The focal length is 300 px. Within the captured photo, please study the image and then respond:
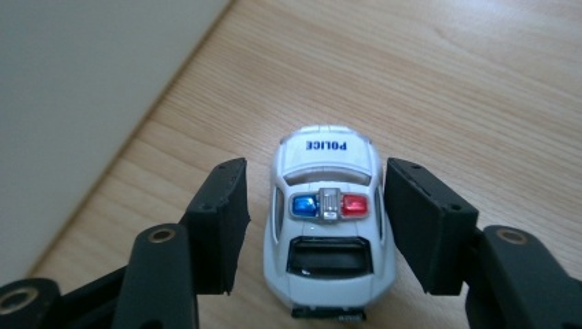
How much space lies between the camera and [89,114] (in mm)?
108

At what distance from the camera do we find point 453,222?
68mm

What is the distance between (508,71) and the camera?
0.438ft

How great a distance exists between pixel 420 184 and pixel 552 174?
77 mm

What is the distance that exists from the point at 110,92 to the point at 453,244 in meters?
0.12

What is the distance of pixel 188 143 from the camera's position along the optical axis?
13.4 cm

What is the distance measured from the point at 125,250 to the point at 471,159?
0.14 metres

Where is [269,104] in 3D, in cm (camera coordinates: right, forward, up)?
(-1.0, 13.7, 2.7)

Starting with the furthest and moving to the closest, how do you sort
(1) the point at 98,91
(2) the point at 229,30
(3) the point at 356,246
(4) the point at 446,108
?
(2) the point at 229,30 → (4) the point at 446,108 → (1) the point at 98,91 → (3) the point at 356,246

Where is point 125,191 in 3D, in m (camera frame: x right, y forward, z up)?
(-0.071, 0.128, -0.012)

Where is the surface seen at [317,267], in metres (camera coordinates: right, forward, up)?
(0.008, 0.082, -0.029)

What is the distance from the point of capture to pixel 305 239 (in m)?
0.08

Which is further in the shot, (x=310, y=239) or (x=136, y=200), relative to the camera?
(x=136, y=200)

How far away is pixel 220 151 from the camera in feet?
0.43

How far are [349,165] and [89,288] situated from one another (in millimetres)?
70

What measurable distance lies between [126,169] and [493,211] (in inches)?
5.98

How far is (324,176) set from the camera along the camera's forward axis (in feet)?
0.29

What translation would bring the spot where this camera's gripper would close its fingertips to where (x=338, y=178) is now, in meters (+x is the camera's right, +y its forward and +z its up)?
(0.005, -0.023, 0.002)

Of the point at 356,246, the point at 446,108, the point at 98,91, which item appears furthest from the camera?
the point at 446,108

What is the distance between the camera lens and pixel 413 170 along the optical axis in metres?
0.09

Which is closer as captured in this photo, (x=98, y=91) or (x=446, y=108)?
(x=98, y=91)

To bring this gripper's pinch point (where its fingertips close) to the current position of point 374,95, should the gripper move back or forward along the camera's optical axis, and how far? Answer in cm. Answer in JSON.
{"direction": "forward", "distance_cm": 2.2}

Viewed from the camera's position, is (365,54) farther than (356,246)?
Yes

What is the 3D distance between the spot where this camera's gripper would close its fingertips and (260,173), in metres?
0.03

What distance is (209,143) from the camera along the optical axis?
0.13m

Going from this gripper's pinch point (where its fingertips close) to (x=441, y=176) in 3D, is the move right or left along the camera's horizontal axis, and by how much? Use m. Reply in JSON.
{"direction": "right", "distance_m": 0.052}

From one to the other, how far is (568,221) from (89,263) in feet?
0.61
